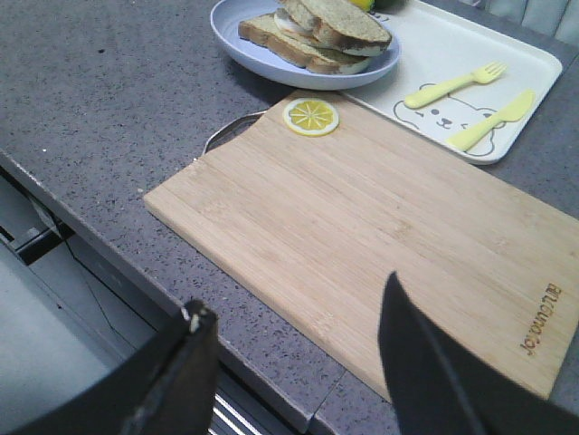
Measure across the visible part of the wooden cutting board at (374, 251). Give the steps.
Real size ≈ 32.7 cm
Opposite edges: (200, 158), (565, 353)
Apparent size = √((565 - 200)² + (353 - 158)²) = 414 px
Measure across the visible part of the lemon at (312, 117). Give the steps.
Real size ≈ 5.7 cm
Opposite edges: (283, 117), (338, 117)
Apparent size = 338 - 283 = 55 px
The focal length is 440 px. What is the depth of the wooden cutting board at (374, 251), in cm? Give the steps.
Depth = focal length · real size / apparent size = 440 · 32.7 / 414 = 34.8 cm
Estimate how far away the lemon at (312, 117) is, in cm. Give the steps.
Depth = focal length · real size / apparent size = 440 · 5.7 / 55 = 45.6 cm
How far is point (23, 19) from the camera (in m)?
0.57
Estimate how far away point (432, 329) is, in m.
0.09
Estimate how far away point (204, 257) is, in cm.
36.3
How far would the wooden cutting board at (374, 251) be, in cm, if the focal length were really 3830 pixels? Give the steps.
Depth = focal length · real size / apparent size = 3830 · 32.7 / 414 = 302.5 cm
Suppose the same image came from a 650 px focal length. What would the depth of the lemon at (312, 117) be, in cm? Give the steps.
Depth = focal length · real size / apparent size = 650 · 5.7 / 55 = 67.4 cm
